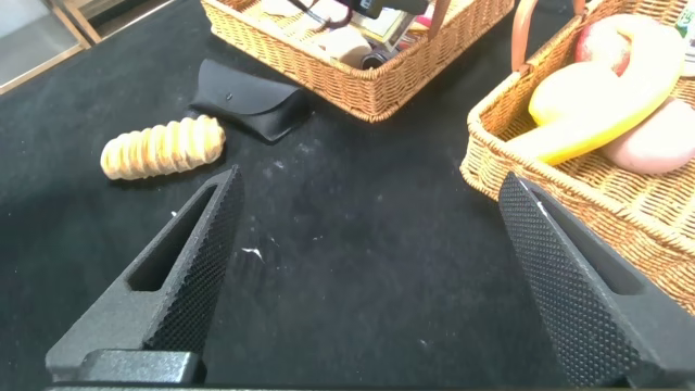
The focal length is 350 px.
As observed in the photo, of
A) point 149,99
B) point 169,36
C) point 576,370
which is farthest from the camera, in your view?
point 169,36

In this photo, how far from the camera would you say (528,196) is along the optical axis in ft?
0.336

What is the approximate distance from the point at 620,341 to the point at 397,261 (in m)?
0.245

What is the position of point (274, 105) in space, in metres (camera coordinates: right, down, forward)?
(-0.082, -0.108, 0.410)

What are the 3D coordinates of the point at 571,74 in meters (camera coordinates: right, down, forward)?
(0.209, -0.115, 0.322)

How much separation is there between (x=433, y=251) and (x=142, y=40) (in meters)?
0.629

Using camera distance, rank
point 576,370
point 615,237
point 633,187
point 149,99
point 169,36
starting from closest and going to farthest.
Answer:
point 576,370, point 615,237, point 633,187, point 149,99, point 169,36

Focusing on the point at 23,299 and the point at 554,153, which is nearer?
the point at 554,153

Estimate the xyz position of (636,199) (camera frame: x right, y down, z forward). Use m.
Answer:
(0.250, 0.000, 0.299)

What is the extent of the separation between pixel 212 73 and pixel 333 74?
176mm

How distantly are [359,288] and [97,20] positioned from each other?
282.3cm

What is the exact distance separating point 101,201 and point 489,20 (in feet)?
1.733

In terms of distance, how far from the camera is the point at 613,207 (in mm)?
234

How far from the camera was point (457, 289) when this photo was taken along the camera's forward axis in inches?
11.25

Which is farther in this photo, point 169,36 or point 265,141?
point 169,36

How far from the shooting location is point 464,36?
1.402 feet

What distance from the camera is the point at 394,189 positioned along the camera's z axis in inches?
13.84

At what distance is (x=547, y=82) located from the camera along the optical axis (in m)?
0.331

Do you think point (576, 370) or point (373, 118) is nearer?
point (576, 370)

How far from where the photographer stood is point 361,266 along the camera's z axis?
31.2 cm

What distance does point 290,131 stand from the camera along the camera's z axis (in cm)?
42.5

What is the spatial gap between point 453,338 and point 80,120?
0.578 meters

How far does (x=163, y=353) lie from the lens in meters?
0.067
